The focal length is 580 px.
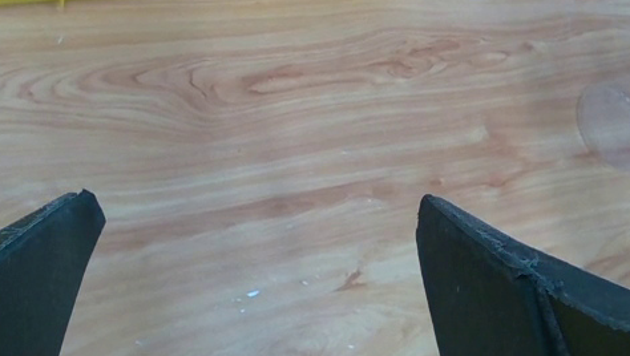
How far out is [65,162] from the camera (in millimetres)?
360

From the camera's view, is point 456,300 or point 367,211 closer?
point 456,300

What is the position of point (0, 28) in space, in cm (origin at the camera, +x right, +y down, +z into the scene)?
(-21.2, -10.1, 36.2)

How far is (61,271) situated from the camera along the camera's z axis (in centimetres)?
12.4

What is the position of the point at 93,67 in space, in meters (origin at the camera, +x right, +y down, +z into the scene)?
(-0.154, -0.077, 0.382)

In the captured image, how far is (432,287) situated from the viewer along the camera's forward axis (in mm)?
140

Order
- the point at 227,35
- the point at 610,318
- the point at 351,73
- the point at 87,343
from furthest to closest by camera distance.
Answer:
the point at 351,73
the point at 227,35
the point at 87,343
the point at 610,318

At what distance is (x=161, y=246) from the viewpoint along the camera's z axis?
0.37m

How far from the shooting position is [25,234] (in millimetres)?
105

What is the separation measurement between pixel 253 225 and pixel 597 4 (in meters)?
0.45

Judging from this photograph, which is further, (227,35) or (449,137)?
(449,137)

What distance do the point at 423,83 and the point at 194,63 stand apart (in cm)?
19.6

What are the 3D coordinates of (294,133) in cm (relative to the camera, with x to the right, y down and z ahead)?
(-1.7, -3.4, 43.3)

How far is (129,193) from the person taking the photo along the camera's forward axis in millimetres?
373

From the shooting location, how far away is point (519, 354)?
0.10 metres

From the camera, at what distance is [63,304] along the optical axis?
0.13 meters

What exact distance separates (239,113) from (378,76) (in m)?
0.13

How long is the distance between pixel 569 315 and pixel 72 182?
0.34m

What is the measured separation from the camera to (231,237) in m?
0.39

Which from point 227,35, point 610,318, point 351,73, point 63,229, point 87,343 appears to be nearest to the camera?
point 610,318

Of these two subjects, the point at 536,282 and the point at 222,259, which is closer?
the point at 536,282

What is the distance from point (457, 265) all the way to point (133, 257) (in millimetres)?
284

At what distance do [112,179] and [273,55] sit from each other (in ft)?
0.52
